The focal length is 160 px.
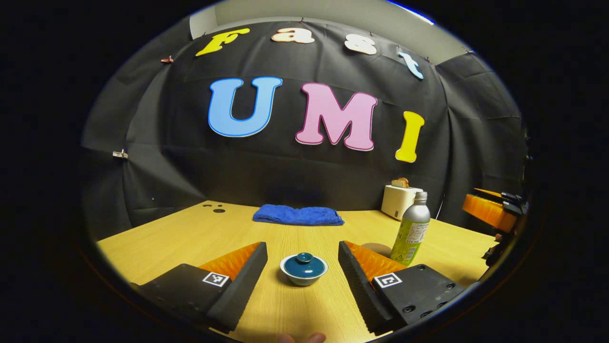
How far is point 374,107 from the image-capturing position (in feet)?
2.204

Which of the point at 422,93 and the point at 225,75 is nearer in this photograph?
the point at 225,75

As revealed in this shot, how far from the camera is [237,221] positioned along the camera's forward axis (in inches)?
19.51

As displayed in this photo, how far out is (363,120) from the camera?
0.674 metres

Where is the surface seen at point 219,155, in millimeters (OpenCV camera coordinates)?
(-406, -105, 623)

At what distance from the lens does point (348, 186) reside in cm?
72.4

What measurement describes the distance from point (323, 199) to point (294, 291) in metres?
0.558

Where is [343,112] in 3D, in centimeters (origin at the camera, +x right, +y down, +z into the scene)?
(17.0, -33.5, 66.2)

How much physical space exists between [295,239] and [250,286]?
0.352 meters

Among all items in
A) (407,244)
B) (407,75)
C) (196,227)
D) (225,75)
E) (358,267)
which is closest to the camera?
(358,267)

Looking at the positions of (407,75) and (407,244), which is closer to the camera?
(407,244)

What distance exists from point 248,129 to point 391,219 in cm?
80.3

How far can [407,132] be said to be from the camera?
2.267ft

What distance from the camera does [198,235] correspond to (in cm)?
31.6

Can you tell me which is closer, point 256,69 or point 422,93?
point 256,69

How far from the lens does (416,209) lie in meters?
0.234

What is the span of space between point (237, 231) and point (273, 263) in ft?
0.663

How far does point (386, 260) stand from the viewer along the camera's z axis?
0.095 meters

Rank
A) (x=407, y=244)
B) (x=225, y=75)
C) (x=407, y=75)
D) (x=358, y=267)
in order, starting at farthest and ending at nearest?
(x=407, y=75) → (x=225, y=75) → (x=407, y=244) → (x=358, y=267)

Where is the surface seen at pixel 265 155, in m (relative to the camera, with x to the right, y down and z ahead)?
(-0.185, -0.098, 0.658)

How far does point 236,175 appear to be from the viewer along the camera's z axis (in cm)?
66.3

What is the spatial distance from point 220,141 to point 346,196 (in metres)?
0.669

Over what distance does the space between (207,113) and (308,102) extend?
0.482 meters
